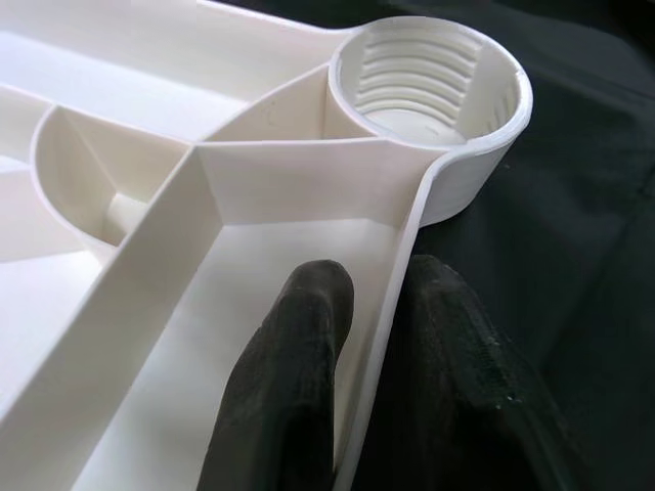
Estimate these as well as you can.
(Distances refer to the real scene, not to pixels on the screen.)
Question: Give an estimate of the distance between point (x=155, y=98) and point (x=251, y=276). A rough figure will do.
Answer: Approximately 9 centimeters.

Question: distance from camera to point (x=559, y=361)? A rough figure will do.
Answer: It's roughly 11 centimeters from the lens.

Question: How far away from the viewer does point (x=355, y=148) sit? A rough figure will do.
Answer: The depth is 10 centimeters.

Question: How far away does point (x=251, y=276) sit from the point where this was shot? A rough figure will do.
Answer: It's about 13 centimeters away.

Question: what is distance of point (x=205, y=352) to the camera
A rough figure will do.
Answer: It's about 12 centimeters away.

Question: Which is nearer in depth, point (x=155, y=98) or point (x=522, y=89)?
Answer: Point (x=522, y=89) is in front.

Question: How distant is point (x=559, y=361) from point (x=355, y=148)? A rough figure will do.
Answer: About 8 centimeters.

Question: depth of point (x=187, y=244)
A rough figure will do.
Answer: Maybe 12 centimeters.

